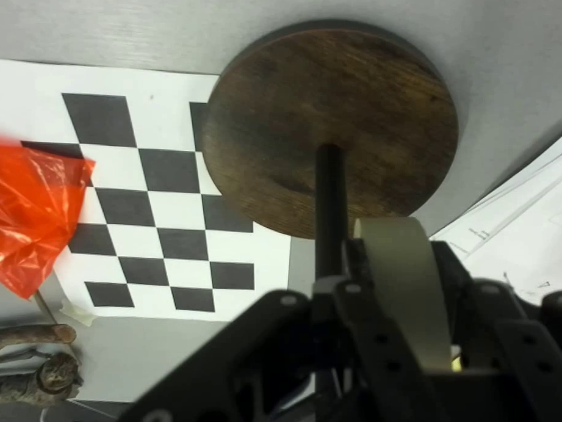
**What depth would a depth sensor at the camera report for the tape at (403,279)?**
15.6 cm

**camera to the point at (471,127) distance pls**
29.3 cm

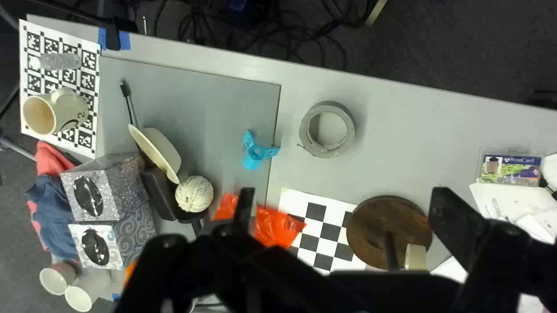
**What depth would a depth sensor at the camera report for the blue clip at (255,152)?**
63.8 cm

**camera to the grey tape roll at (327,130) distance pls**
65.2 cm

